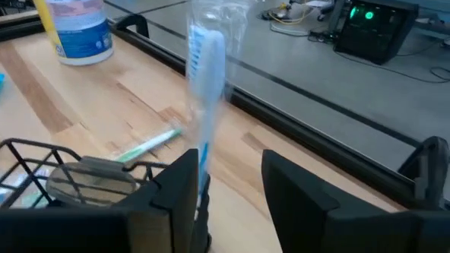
Q: Nudging the white-lidded yellow-and-blue jar sideways with fingers on its left side in the camera's view: away from the gripper or toward the gripper?
A: toward the gripper
Q: In the camera image, with column numbers increasing rightward, does the white-lidded yellow-and-blue jar have a larger or smaller column number than the gripper?
A: smaller
